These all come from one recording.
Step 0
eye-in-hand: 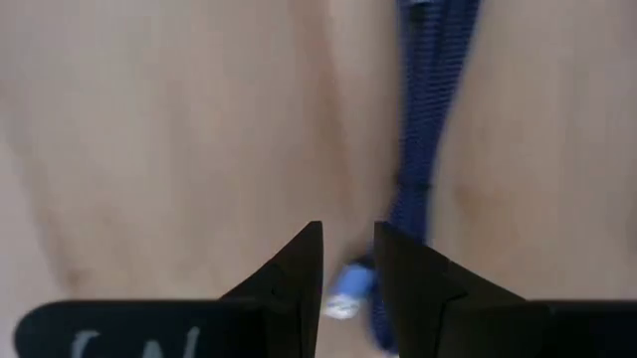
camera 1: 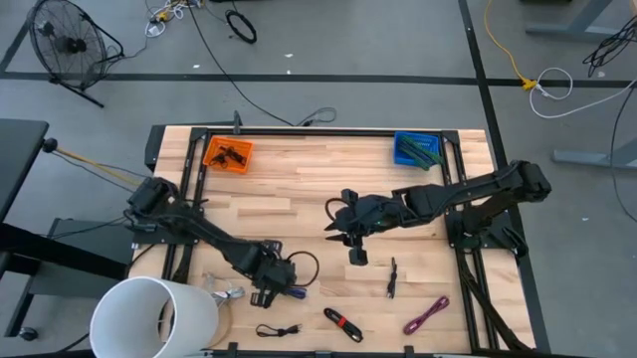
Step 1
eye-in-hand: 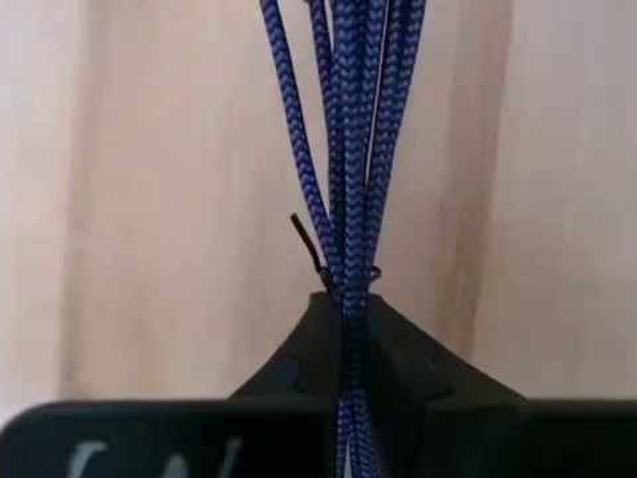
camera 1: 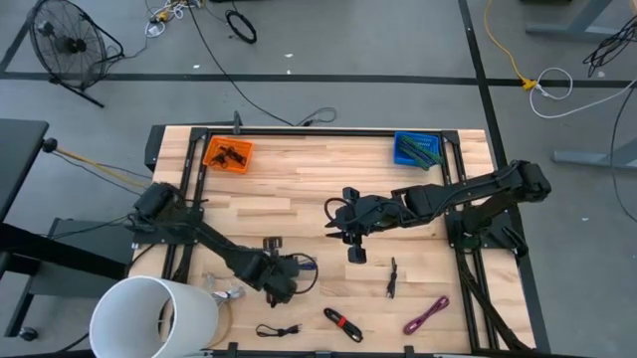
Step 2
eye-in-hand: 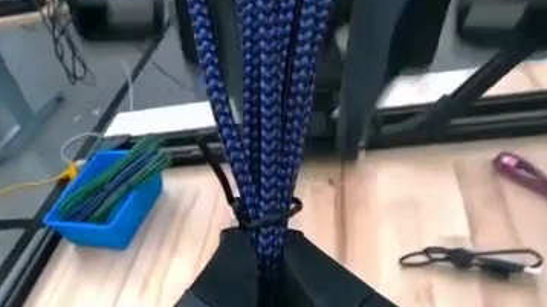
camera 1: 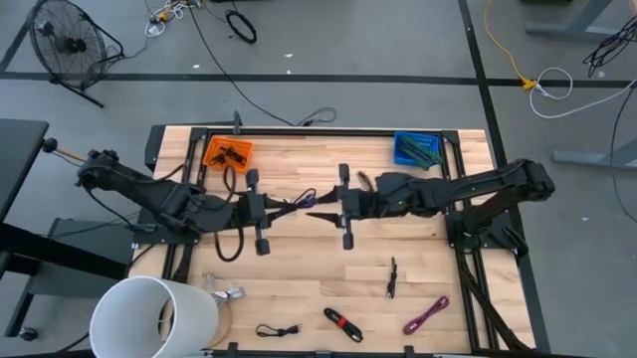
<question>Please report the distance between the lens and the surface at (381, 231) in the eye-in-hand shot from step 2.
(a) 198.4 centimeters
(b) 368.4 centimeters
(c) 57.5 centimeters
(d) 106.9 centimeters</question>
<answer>(c)</answer>
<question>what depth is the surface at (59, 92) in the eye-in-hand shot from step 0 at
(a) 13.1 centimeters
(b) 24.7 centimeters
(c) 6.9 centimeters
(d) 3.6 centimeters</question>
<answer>(a)</answer>
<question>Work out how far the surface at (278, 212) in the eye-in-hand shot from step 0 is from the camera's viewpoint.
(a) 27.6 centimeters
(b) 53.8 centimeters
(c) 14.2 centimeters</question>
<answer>(c)</answer>
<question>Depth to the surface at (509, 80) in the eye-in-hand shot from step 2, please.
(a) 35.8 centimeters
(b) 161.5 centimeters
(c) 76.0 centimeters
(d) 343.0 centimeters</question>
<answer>(c)</answer>
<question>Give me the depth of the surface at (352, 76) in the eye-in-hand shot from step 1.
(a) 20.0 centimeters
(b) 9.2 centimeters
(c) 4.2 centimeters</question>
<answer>(b)</answer>
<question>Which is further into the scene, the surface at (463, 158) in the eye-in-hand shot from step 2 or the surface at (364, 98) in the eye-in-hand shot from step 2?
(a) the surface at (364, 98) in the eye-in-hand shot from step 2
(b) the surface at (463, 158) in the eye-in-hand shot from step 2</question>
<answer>(b)</answer>
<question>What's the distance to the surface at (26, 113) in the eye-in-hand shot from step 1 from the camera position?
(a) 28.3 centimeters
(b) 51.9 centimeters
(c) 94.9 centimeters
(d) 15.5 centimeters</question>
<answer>(d)</answer>
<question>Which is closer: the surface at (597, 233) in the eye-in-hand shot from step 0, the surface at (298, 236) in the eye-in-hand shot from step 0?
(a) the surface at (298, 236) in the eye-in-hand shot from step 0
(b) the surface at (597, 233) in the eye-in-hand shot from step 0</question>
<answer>(a)</answer>
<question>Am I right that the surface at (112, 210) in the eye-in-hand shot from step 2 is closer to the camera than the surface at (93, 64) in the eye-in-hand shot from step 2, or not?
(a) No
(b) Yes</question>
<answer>(b)</answer>
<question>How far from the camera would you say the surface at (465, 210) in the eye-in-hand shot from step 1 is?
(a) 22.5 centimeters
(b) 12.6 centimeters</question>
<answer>(b)</answer>
